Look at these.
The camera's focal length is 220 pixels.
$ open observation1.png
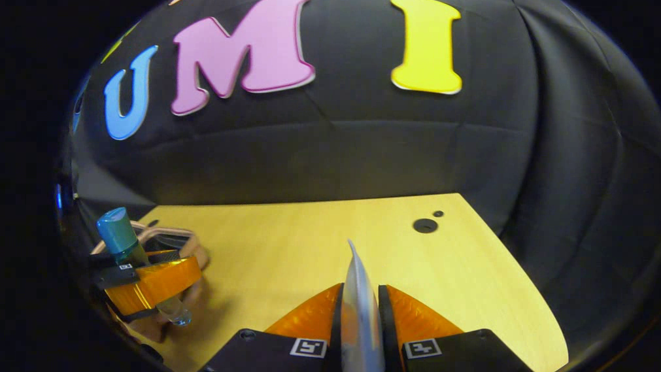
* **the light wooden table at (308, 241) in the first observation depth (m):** 0.409
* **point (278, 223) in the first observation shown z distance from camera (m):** 0.480
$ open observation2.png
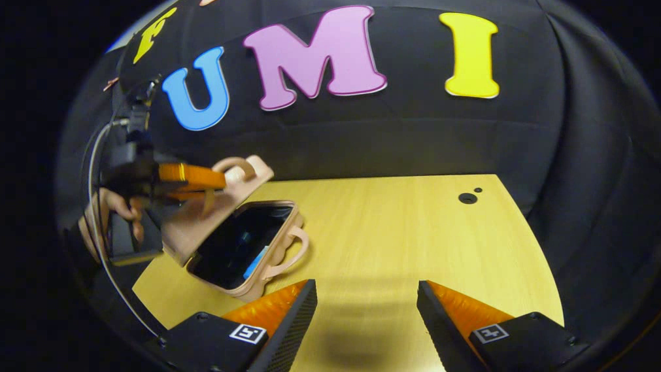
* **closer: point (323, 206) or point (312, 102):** point (312, 102)
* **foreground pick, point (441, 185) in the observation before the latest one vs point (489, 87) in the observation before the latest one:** point (489, 87) in the observation before the latest one
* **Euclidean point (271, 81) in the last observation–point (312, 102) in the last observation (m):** 0.145
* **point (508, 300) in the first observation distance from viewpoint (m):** 0.178
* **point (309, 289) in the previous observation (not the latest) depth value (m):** 0.289
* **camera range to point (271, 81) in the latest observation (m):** 0.508
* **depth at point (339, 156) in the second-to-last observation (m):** 0.471
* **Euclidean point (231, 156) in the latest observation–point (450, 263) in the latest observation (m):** 0.805
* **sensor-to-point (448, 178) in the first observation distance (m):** 0.487
